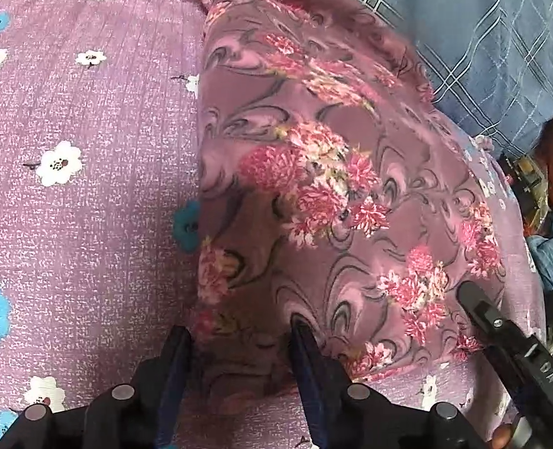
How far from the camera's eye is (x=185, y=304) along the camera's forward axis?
11.4 cm

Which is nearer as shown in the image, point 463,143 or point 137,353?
point 137,353

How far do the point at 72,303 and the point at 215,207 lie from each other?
0.07 m

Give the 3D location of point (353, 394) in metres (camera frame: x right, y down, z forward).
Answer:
(0.022, 0.045, 0.071)

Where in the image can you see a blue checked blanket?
(478, 31)

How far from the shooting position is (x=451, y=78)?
332 millimetres

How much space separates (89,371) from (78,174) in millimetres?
82

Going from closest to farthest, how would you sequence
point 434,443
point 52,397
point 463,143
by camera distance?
1. point 434,443
2. point 52,397
3. point 463,143

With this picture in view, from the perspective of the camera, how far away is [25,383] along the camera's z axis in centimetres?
7.0

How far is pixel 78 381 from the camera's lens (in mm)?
81

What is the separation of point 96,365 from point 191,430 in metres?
0.05

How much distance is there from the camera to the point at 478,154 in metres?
0.41

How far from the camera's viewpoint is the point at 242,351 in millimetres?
104

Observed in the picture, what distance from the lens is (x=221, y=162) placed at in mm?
119

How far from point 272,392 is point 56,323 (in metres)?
0.09

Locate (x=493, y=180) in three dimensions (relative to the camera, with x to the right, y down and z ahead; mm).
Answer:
(359, -84, 404)

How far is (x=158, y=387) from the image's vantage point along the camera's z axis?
0.223ft

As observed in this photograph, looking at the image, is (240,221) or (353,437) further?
(240,221)
